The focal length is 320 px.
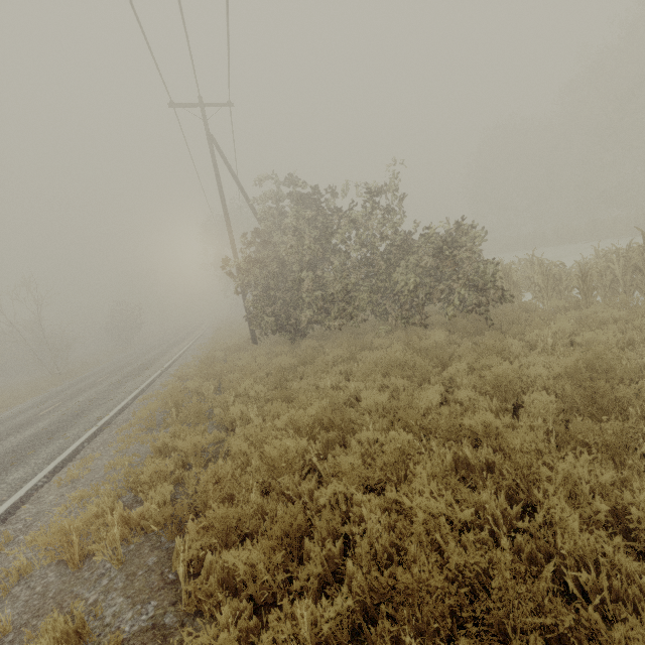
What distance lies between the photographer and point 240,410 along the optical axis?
746cm

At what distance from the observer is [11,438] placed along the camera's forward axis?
986 centimetres

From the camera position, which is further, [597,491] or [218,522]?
[218,522]

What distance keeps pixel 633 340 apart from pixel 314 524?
21.7 ft

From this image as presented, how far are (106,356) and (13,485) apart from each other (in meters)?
34.4

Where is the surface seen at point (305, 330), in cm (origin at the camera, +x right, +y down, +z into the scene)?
(-73, 33, 1411)

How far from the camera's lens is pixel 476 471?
3.89 meters

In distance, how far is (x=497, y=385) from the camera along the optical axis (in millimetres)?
5328

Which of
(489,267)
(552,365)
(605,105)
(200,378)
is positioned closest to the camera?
(552,365)

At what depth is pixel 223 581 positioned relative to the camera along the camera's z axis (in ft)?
10.6

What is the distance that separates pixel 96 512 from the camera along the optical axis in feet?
15.6

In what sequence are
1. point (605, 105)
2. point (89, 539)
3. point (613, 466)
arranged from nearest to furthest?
point (613, 466), point (89, 539), point (605, 105)

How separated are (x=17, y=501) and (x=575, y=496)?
8.63 meters

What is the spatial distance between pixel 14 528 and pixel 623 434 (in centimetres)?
853

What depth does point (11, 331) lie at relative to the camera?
23094 mm

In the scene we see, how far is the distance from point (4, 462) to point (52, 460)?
5.62 feet

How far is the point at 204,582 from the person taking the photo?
303 cm

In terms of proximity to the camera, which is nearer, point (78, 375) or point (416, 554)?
point (416, 554)

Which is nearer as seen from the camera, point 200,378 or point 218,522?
point 218,522

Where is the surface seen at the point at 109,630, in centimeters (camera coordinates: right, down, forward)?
(-200, 289, 303)

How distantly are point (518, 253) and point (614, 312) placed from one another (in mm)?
32232

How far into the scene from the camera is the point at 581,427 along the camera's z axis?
3533 mm
